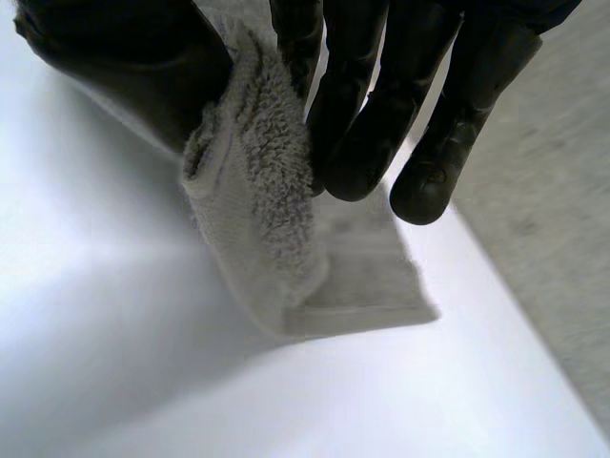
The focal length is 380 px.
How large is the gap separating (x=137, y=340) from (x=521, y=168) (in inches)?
21.83

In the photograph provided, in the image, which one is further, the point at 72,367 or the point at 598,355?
the point at 598,355

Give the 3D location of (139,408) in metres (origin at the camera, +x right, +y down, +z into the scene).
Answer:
(-0.081, 0.091, 0.186)

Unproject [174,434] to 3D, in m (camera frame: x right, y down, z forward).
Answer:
(-0.065, 0.106, 0.190)

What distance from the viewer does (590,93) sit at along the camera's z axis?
48.3 centimetres

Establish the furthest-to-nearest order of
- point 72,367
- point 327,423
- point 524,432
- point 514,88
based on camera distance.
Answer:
point 514,88 > point 524,432 > point 327,423 > point 72,367

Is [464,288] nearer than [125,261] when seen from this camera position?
No

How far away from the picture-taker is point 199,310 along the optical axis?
23.2cm

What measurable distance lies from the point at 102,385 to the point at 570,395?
0.593m

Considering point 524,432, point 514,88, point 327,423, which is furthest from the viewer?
point 514,88

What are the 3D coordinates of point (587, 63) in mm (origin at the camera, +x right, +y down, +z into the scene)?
(371, -210, 482)

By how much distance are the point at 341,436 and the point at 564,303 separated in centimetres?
44.1

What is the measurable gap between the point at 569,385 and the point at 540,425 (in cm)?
15.6

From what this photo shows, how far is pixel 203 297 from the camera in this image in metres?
0.237

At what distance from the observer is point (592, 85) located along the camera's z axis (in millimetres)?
481

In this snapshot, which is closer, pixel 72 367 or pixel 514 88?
pixel 72 367

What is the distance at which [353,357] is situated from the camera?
29.8cm

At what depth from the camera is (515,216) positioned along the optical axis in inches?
21.95

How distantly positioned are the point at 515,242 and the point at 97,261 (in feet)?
1.835

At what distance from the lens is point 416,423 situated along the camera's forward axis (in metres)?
0.300

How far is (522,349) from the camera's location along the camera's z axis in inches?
19.58

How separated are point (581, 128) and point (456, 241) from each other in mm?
219

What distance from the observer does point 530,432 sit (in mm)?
396
